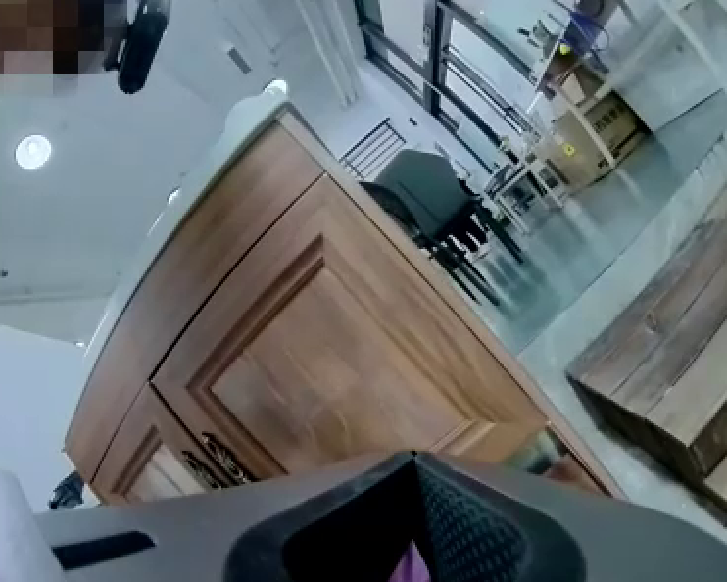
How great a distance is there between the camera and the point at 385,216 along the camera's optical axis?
0.752ft

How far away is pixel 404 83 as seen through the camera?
16.420ft

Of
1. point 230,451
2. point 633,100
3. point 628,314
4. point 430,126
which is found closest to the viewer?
point 230,451

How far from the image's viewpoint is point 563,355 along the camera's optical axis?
54.1cm

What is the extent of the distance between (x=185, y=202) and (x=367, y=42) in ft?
21.56

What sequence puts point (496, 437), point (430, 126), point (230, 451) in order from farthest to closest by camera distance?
point (430, 126)
point (230, 451)
point (496, 437)

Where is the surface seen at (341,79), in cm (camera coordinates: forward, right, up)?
(563.4, -59.4, 445.0)

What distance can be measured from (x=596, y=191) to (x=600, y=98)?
761 mm

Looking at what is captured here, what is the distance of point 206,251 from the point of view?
26.4cm

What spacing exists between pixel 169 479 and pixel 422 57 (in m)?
5.33

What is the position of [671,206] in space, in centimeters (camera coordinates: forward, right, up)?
(47.8, 73.7, 22.8)

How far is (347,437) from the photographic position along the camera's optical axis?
247 millimetres

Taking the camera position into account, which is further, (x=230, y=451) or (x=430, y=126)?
(x=430, y=126)

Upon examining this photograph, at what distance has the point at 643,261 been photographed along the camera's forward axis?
0.50 metres

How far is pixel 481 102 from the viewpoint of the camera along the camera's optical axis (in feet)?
11.76

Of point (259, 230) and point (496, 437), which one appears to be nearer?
point (496, 437)

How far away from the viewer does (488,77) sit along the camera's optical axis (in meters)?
3.08

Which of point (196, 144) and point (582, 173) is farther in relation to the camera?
point (196, 144)

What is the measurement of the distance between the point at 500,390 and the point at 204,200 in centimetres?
30.9

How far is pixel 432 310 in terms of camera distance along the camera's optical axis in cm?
22.1

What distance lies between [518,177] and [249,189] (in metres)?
2.11

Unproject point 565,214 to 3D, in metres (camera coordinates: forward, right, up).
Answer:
(1.475, 1.175, 0.479)

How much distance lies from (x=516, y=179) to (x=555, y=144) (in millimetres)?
365
